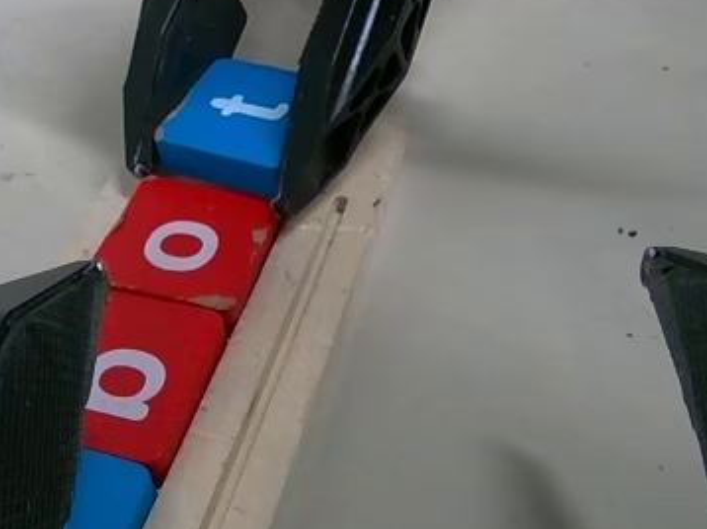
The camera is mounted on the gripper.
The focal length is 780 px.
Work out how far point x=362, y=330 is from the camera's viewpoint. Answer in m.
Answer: 0.156
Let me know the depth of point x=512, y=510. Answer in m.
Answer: 0.129
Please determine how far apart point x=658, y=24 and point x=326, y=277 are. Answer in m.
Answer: 0.141
